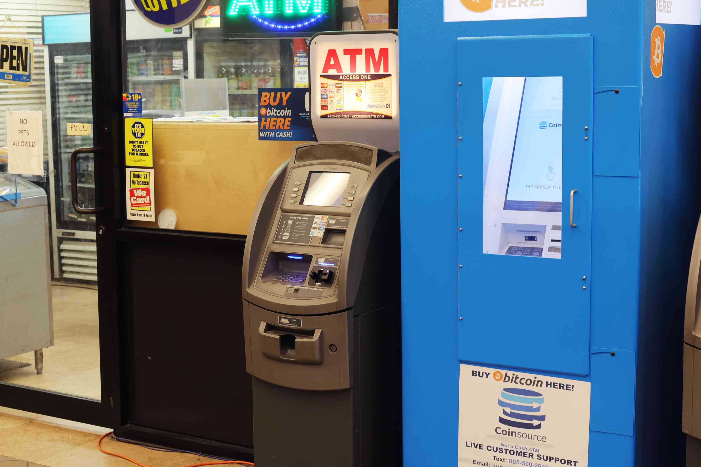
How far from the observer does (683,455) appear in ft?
12.8

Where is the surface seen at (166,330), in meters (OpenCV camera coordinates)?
(-0.86, 0.45, 4.94)

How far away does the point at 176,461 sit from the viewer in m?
4.77

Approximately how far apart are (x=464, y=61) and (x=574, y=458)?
4.52ft

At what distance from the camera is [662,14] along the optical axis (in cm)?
349

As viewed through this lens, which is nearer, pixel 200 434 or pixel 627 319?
pixel 627 319

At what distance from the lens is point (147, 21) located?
190 inches

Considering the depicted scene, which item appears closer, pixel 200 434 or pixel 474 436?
pixel 474 436

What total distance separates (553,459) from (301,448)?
923 mm

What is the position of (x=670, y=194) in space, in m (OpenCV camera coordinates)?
(1.07, -0.13, 3.61)

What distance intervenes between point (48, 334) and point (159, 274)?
1.13m

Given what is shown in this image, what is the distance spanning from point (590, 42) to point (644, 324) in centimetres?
92

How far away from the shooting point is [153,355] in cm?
500

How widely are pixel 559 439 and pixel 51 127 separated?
3003mm

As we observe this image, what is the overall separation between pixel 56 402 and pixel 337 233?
2.25 meters

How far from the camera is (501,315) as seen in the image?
3.66 metres

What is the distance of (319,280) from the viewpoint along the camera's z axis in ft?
12.5

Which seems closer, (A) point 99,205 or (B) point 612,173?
(B) point 612,173

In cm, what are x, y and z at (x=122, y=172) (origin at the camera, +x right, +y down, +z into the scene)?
(-107, -29, 499)

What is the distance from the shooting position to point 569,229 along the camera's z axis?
3.51 meters

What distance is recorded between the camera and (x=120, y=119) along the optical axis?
16.2 ft
